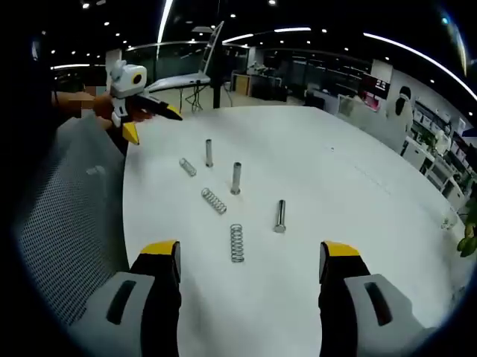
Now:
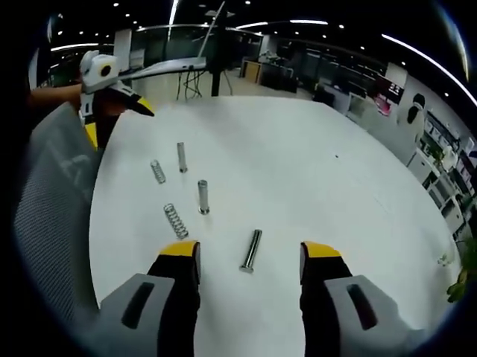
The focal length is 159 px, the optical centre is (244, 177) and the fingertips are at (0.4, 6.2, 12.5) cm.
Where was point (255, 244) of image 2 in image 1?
[281, 210]
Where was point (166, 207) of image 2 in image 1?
[203, 192]
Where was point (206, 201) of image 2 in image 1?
[238, 182]
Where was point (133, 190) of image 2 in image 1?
[166, 183]
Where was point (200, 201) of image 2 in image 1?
[233, 183]
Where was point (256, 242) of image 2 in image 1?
[282, 209]
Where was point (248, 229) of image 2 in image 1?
[273, 201]
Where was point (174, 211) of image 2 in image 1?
[211, 193]
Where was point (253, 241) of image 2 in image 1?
[280, 208]
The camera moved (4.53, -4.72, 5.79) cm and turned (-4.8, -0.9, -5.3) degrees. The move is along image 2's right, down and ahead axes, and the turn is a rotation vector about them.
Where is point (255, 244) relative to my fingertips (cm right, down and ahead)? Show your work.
Same point in image 1: (281, 210)
Lens distortion: too large to triangulate
Estimated depth ≈ 18.5 cm
Right of the camera ≈ 1.4 cm
Down from the camera ≈ 8.4 cm
From the fingertips = (right, down, depth) - fingertips = (1.4, 8.4, 18.5) - (0.4, 6.2, 12.5) = (1.0, 2.2, 6.0) cm
If I closed now, would that point be between the fingertips? no
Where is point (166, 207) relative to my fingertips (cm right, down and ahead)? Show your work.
Same point in image 1: (203, 192)
Lens distortion: too large to triangulate
Estimated depth ≈ 20.3 cm
Right of the camera ≈ -11.0 cm
Down from the camera ≈ 4.4 cm
From the fingertips = (right, down, depth) - fingertips = (-11.0, 4.4, 20.3) - (0.4, 6.2, 12.5) = (-11.4, -1.8, 7.8) cm
If I closed now, would that point be between the fingertips? no
